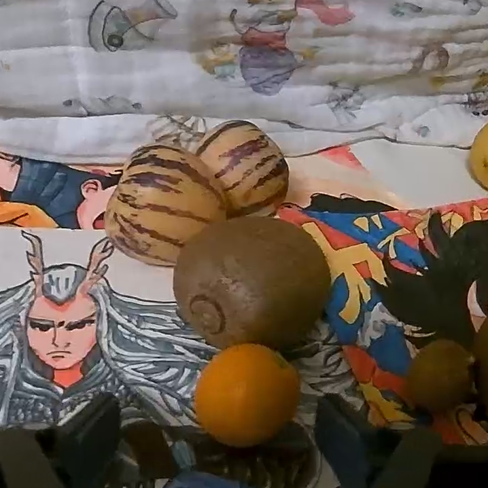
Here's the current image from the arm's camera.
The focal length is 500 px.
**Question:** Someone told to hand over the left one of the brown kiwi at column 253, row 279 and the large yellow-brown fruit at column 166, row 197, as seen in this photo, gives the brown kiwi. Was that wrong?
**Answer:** yes

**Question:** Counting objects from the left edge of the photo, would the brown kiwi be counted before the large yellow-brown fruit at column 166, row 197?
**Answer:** no

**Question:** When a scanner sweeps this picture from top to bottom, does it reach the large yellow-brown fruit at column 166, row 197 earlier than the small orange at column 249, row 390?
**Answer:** yes

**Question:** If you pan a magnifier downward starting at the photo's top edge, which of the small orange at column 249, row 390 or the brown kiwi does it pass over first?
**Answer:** the brown kiwi

